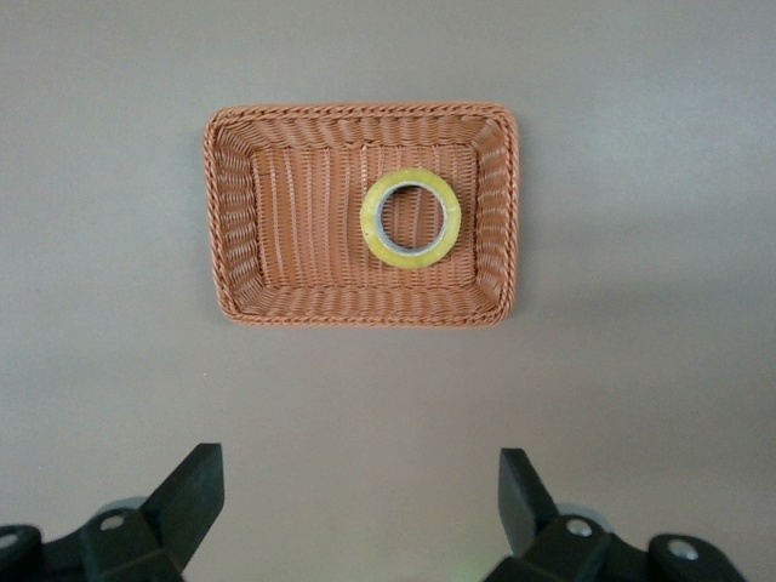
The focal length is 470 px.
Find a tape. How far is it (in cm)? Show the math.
Pixel: (403, 257)
Edge pixels: (360, 218), (460, 218)
Apparent span = 460 − 360 = 100 px
Actual span ≈ 11.1 cm
Distance from the camera = focal length × actual span ÷ apparent span = 470 × 11.1 ÷ 100 = 52.2 cm
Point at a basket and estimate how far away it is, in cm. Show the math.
Pixel: (292, 170)
Edge pixels: (209, 215), (517, 215)
Apparent span = 517 − 209 = 308 px
Actual span ≈ 34.4 cm
Distance from the camera = focal length × actual span ÷ apparent span = 470 × 34.4 ÷ 308 = 52.5 cm
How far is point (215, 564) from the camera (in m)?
0.684
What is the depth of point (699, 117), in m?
0.540
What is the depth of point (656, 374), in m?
0.600
